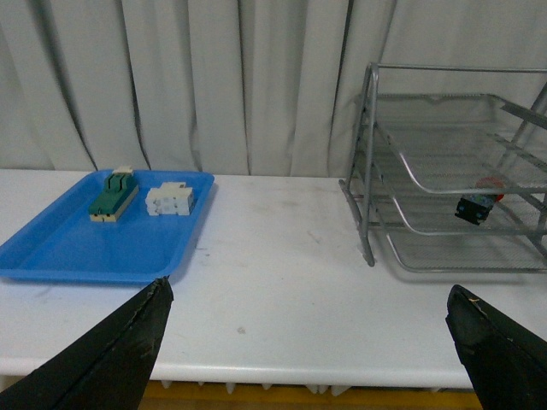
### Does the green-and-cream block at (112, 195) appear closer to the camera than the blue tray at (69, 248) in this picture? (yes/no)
No.

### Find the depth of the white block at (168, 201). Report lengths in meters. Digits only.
0.613

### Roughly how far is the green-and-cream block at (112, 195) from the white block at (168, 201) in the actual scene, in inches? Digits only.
4.5

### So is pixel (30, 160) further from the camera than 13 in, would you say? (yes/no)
Yes.

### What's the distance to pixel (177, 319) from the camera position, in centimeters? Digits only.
41.9

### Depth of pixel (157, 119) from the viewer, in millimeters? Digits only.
690

